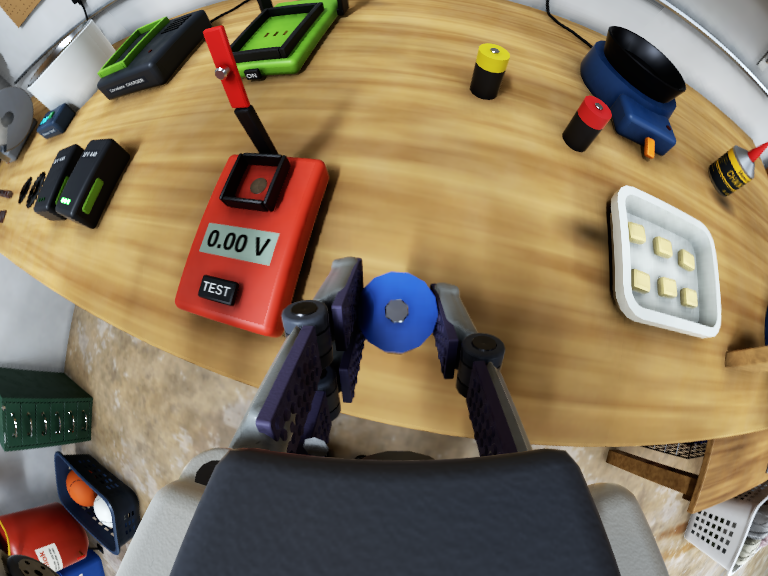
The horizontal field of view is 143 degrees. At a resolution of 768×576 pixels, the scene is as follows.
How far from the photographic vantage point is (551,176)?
10.11 inches

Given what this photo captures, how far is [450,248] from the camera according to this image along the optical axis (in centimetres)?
24.3

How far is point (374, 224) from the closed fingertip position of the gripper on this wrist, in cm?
13.7

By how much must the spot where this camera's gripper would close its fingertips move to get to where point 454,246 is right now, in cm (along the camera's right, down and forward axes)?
(5.2, -4.7, 11.2)

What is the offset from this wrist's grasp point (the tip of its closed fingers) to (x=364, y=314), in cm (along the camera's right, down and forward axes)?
(-1.3, -0.3, -1.0)

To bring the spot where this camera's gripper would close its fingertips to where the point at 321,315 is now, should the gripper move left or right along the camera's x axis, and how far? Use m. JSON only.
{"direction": "left", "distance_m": 0.024}

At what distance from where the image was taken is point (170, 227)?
0.262 meters

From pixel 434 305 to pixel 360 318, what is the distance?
1.18 inches

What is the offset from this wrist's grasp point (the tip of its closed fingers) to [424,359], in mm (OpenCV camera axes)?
(25, 40, 92)

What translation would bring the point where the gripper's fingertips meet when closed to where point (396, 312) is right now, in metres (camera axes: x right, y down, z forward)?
(-0.001, -0.004, -0.013)

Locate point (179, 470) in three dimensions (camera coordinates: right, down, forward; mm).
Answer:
(-935, 834, 1007)

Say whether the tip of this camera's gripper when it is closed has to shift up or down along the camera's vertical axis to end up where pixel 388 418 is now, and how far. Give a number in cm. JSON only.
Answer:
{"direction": "down", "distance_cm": 8.4}

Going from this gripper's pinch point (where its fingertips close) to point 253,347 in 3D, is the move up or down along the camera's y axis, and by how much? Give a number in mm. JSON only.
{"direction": "down", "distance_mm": 35}

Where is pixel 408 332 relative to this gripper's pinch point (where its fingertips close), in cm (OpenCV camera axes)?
(0.4, 0.4, -1.3)

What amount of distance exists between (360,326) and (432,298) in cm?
3.1

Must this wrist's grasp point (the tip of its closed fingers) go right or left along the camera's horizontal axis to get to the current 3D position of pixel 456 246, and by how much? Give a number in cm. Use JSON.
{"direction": "right", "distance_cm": 5.4}

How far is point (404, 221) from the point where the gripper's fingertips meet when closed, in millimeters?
137

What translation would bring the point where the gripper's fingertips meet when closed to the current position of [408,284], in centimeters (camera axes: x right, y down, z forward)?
(0.4, -1.5, -0.8)

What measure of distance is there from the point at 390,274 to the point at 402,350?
3.1 centimetres

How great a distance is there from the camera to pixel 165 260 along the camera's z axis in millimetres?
254
